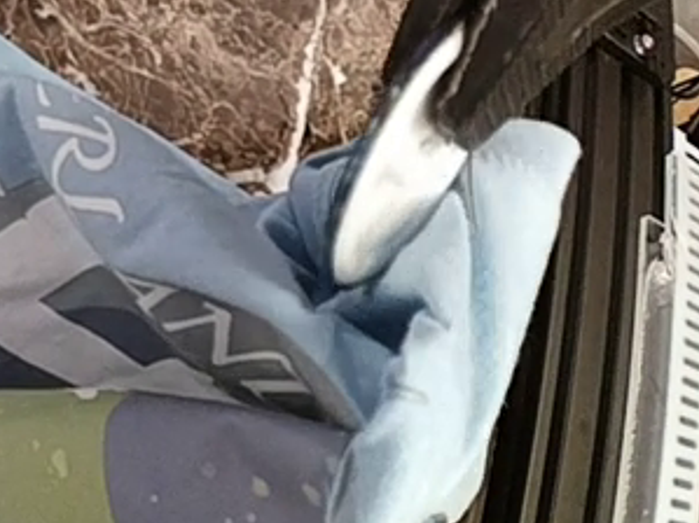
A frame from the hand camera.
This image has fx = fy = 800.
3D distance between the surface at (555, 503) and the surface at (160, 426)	263 millimeters
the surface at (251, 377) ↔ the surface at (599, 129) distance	343 millimeters
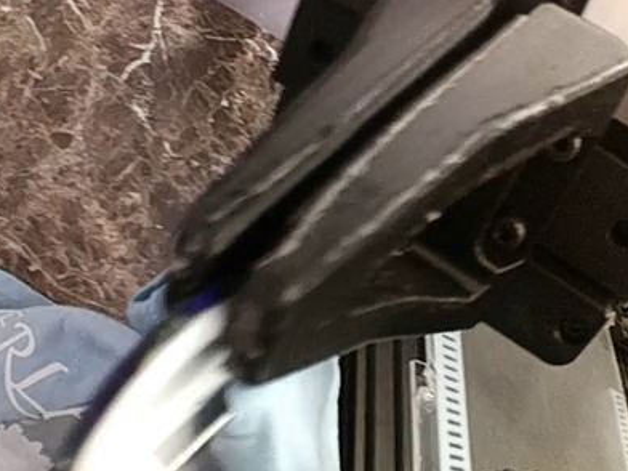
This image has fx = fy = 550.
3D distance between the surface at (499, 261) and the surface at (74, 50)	415 millimeters
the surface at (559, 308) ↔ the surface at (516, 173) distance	35 millimeters
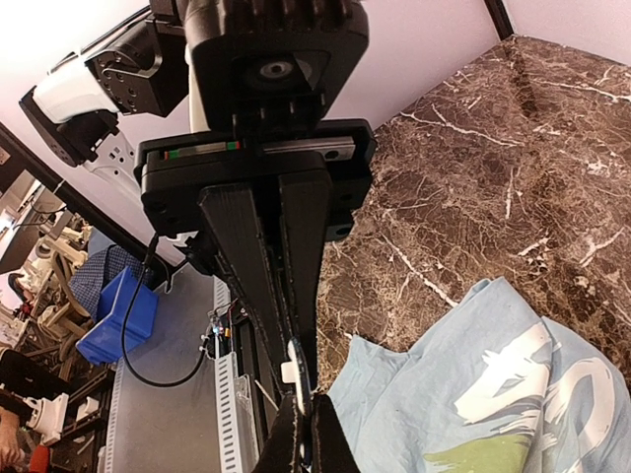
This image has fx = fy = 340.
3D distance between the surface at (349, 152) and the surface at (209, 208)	65 millimeters
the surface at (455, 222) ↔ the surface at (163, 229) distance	365 millimeters
